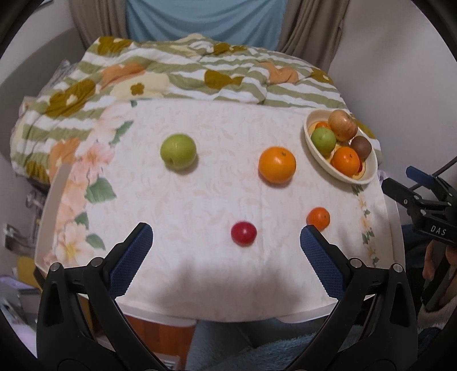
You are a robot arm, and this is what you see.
Operator: To push the small mandarin at (318, 218) away from the green apple, should I put my hand on the right or left side of the small mandarin at (318, 218), as seen from the camera?
Robot: left
Operator: Which has fewer pixel columns between it and the image's right edge: the green apple or the small mandarin at (318, 218)?
Robot: the small mandarin
